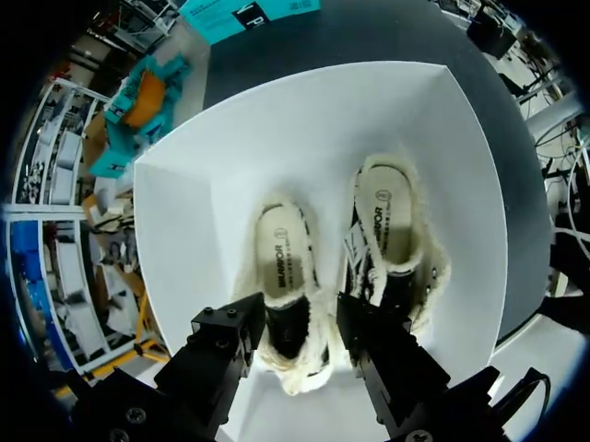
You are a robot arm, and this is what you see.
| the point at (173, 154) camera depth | 15.3 centimetres |
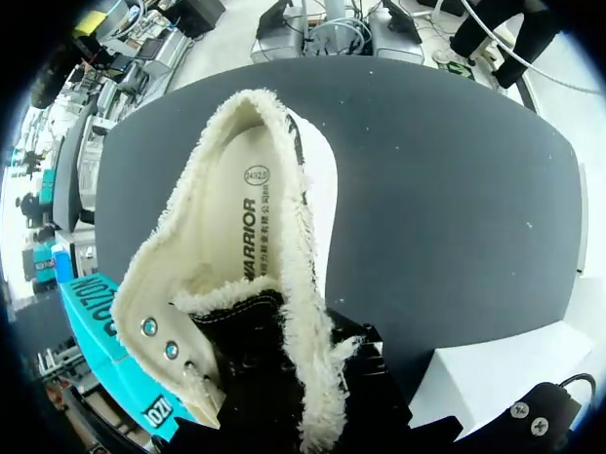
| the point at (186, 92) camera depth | 25.9 centimetres |
